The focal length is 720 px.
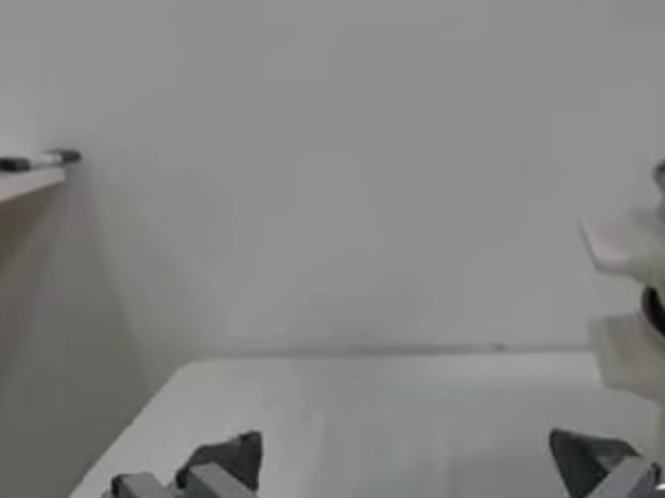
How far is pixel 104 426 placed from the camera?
80.6 cm

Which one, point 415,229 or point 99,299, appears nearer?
point 415,229

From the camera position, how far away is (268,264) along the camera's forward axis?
0.73 metres

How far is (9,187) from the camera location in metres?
0.65

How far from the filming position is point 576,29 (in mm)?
627

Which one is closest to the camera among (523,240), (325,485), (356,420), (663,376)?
(663,376)

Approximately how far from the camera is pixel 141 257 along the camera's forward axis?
751 millimetres

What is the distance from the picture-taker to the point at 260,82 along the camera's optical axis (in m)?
0.69

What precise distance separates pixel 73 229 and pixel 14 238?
0.222 ft

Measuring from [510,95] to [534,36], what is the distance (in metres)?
0.05

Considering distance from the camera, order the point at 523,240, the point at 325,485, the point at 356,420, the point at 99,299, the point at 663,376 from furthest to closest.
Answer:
the point at 99,299 → the point at 523,240 → the point at 356,420 → the point at 325,485 → the point at 663,376

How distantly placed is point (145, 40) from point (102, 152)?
0.390ft

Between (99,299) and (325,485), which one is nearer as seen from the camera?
(325,485)

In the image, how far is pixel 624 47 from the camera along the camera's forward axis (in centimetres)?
62.4

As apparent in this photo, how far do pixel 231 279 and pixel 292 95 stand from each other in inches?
7.67

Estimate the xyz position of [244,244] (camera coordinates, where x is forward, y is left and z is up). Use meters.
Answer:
(0.728, 0.087, 0.004)

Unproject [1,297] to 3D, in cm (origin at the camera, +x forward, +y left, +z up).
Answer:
(78.8, 35.4, -5.2)

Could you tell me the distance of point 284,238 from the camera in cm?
71.9

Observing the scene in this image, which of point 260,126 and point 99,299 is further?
point 99,299

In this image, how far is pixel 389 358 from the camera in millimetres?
710

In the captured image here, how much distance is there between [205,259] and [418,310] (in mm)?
221

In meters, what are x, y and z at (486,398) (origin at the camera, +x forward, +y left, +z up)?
(0.611, -0.133, -0.128)

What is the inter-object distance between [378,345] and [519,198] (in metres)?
0.20
